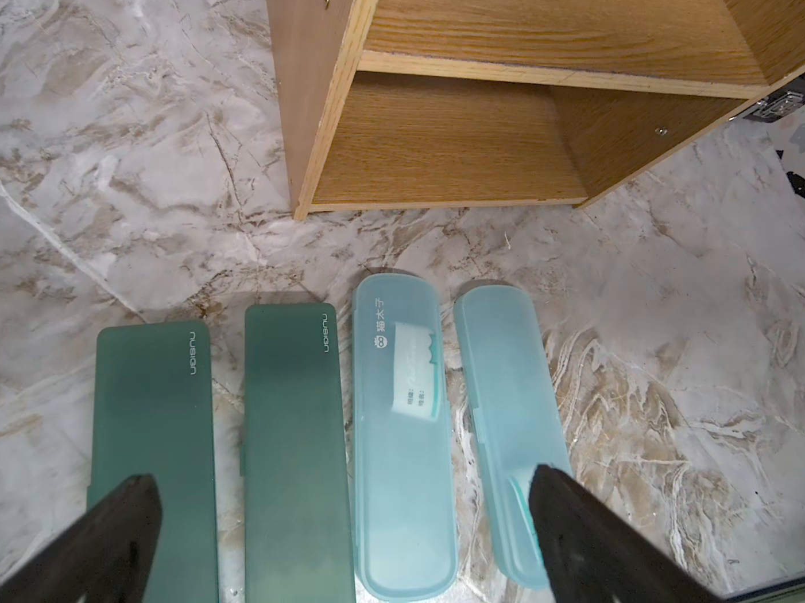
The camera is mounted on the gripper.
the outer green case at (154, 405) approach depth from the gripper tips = 12 cm.
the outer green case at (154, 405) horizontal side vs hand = Left.
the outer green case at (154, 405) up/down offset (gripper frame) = 9 cm down.
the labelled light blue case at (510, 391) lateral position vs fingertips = 14 cm to the right.
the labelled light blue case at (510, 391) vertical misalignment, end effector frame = 14 cm down.
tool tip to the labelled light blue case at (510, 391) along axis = 18 cm.
